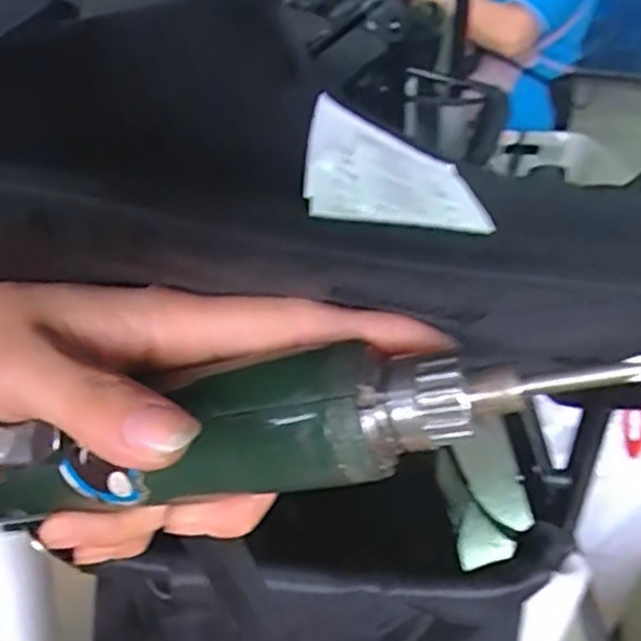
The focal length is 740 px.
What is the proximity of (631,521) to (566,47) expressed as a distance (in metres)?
1.10

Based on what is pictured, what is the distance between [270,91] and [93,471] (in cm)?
15.5

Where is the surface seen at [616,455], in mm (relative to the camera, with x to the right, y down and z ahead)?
(455, 208, 1162)

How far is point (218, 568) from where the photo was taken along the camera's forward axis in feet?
1.31

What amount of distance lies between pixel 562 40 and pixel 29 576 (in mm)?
1674

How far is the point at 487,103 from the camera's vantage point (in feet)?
3.70

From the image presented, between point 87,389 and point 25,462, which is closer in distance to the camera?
point 87,389

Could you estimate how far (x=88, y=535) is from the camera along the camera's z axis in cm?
22.6

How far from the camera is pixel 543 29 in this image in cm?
170.6

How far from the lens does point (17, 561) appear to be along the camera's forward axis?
19.26 inches

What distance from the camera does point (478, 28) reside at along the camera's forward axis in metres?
1.59

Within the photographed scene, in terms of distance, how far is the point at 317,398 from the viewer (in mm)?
194

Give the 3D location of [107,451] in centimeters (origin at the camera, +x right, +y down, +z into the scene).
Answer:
(-5.4, 3.3, 18.2)

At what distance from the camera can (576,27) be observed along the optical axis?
1763mm

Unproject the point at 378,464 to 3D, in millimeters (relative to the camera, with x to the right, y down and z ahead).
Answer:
(15, 38, 195)

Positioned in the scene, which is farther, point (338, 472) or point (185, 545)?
point (185, 545)

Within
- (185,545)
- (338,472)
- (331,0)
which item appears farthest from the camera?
(331,0)

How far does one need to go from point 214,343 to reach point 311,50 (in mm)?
699

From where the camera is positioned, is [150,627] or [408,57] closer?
[150,627]

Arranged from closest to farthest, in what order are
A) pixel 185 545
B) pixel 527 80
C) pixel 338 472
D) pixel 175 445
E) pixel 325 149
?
1. pixel 175 445
2. pixel 338 472
3. pixel 325 149
4. pixel 185 545
5. pixel 527 80

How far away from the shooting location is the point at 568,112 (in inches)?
73.47

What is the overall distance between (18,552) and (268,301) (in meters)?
0.36
